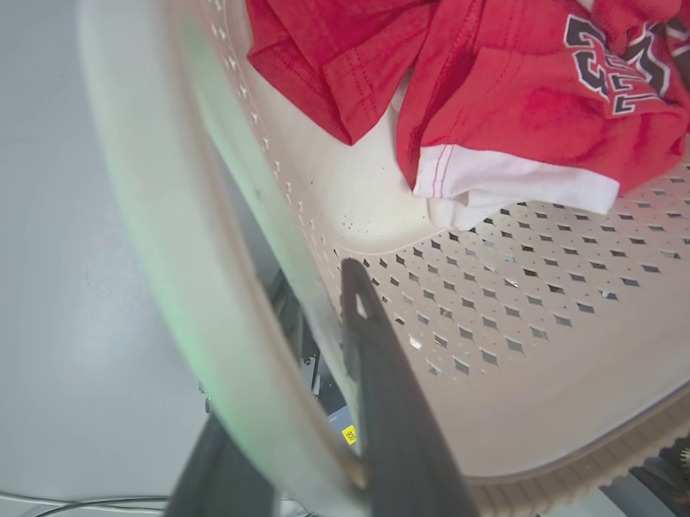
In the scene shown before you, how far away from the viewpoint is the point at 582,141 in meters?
0.22

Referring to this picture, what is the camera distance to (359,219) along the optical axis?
0.26 m

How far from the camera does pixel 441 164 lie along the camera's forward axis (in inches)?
9.50

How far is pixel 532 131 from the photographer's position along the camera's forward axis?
0.740 feet

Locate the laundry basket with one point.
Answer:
(530, 319)

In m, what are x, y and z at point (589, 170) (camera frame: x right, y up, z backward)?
(0.145, 0.052, -0.221)

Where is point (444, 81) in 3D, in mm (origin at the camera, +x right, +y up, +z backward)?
(60, 106, -220)

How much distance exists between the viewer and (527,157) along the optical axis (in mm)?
232

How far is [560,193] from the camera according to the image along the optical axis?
0.23 m

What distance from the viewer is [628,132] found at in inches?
8.50

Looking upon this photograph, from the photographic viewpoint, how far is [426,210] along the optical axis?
262mm

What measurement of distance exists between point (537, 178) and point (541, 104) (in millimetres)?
43
